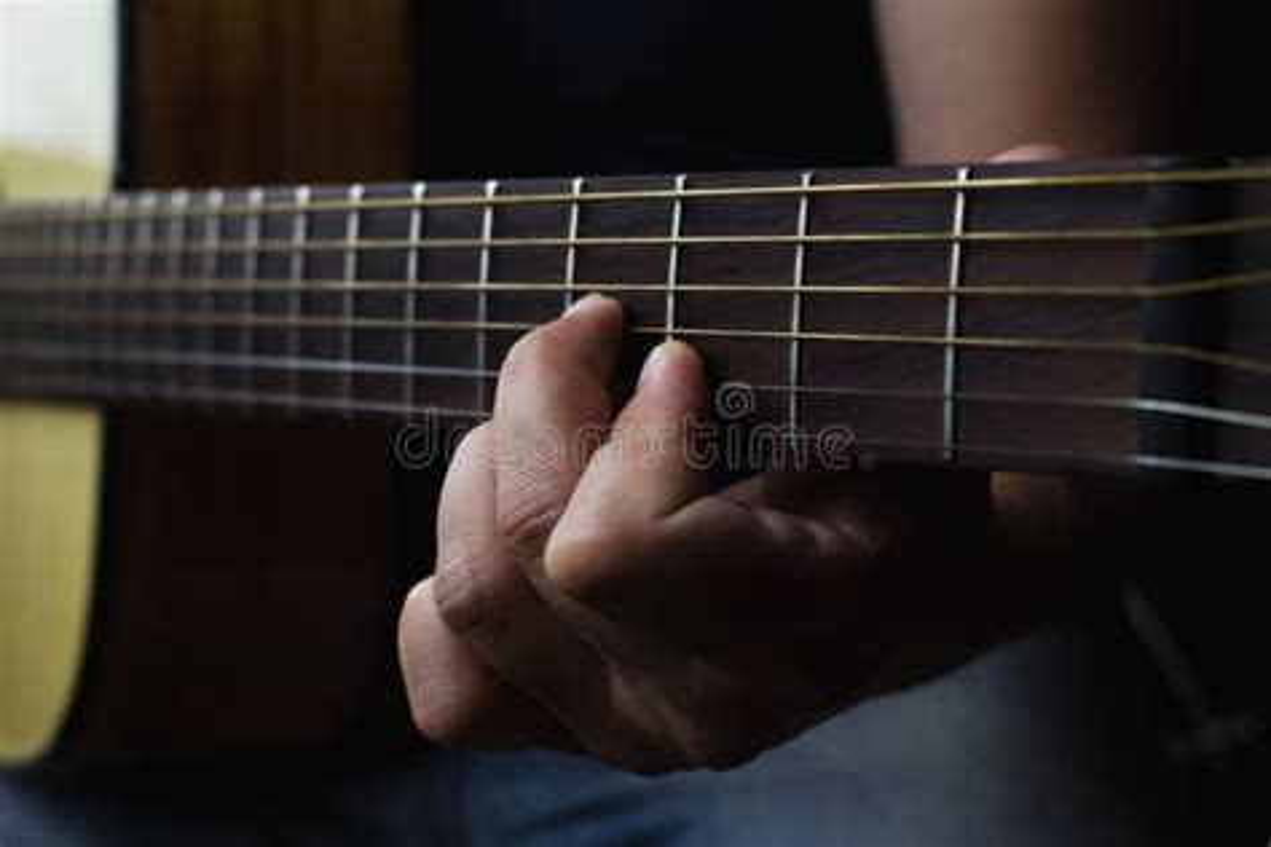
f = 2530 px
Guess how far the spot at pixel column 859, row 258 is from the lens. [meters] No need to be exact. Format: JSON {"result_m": 0.39}
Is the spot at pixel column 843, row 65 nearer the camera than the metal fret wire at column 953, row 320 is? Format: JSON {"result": false}
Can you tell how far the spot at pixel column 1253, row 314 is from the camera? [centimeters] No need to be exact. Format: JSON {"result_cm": 35}
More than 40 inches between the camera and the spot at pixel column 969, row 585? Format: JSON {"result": false}
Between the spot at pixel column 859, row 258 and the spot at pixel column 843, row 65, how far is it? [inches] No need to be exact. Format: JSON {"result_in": 5}
